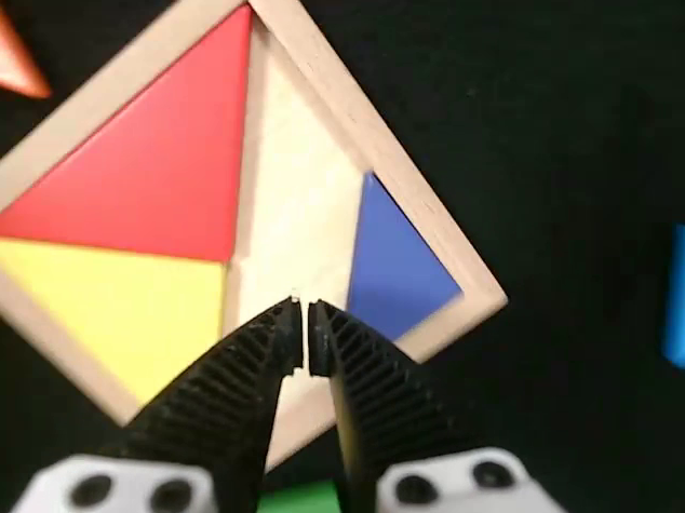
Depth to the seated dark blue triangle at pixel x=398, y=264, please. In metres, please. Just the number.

0.155

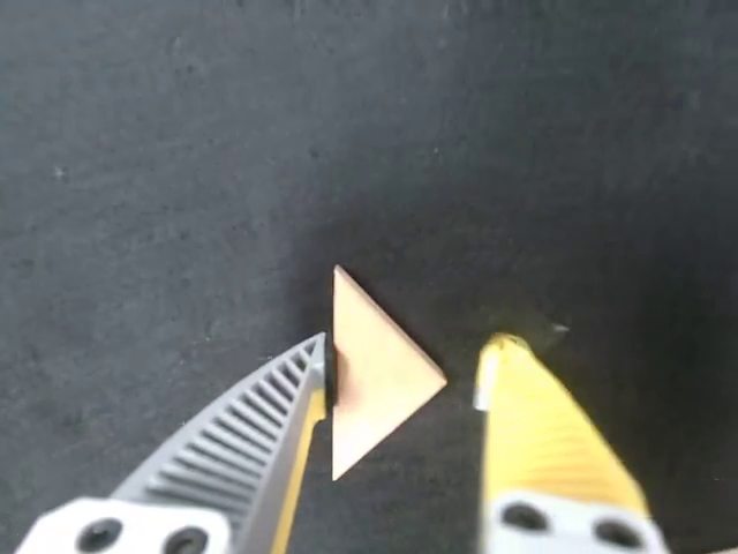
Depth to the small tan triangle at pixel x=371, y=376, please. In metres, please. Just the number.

0.114

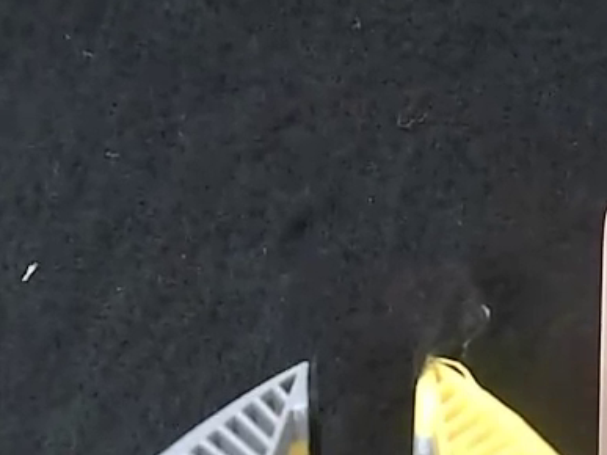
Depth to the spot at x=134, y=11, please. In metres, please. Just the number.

0.175

